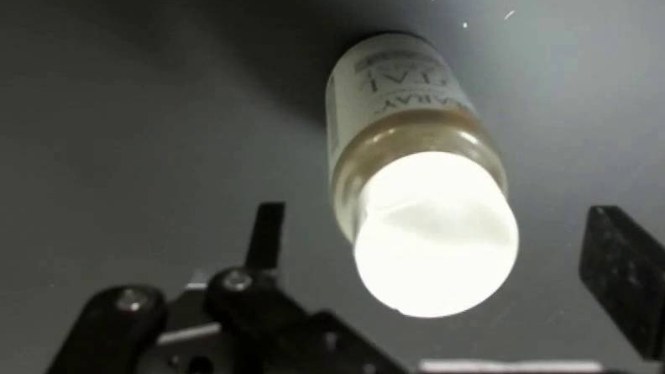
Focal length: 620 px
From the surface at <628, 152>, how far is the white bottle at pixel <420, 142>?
I get 0.147 m.
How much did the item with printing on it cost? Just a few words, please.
Can't tell from the photo.
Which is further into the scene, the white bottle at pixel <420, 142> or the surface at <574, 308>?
The farther one is the surface at <574, 308>.
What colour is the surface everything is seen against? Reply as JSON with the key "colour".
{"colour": "grey"}
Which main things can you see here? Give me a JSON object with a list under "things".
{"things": ["bottle with a white cap", "black gripper fingers", "grey surface"]}
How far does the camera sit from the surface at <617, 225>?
About 0.146 m.
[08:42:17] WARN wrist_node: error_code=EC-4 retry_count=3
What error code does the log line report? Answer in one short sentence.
The log line reports error code EC-4.
